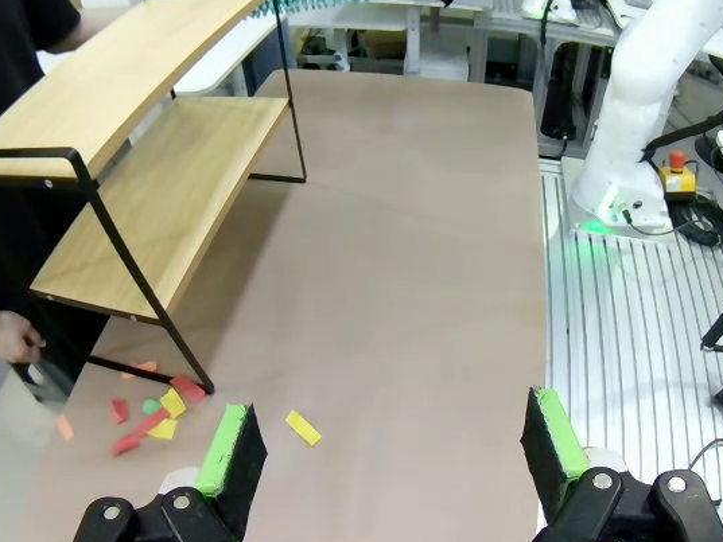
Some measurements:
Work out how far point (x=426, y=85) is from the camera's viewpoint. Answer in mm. 1017 mm
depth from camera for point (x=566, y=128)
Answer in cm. 208 cm
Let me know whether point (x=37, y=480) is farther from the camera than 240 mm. Yes
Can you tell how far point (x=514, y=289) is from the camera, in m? 0.65 m
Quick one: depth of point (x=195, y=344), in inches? 24 in
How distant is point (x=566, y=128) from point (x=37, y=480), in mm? 2304 mm
